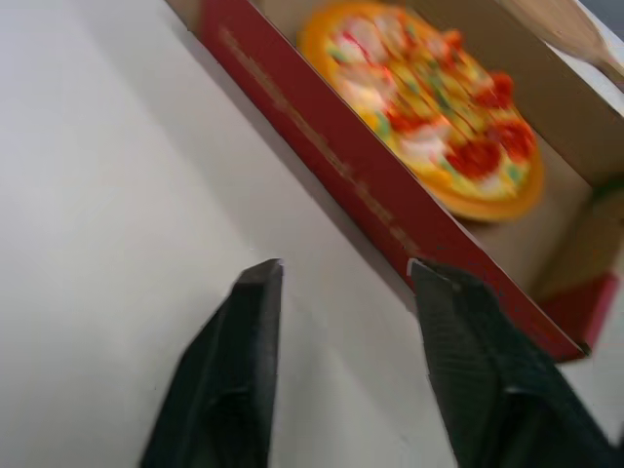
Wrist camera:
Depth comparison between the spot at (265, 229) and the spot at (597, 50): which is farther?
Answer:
The spot at (597, 50).
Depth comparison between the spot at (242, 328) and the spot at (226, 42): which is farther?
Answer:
The spot at (226, 42).
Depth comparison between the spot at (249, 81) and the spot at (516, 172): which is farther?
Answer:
The spot at (516, 172).
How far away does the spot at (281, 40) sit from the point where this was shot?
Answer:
15.7 centimetres.
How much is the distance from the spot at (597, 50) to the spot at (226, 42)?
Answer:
47.9 centimetres.
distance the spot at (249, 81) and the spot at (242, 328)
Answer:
14.9 centimetres.
